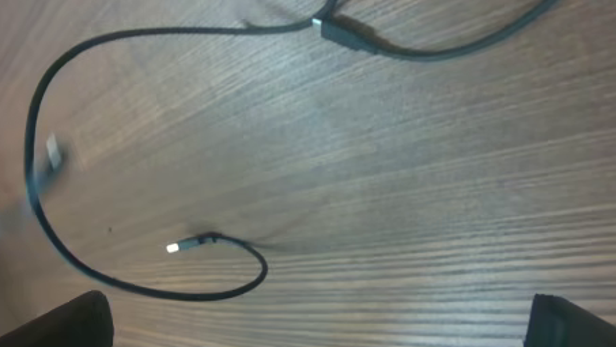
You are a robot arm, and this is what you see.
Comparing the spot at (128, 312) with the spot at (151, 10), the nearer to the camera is the spot at (151, 10).
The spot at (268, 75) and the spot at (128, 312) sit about 39.0 centimeters from each other.
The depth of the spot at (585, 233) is 20.3 centimeters.
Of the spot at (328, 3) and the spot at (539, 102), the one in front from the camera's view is the spot at (539, 102).
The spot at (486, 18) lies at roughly 19.3 centimeters from the camera.
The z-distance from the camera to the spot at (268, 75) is 27.7 centimeters.
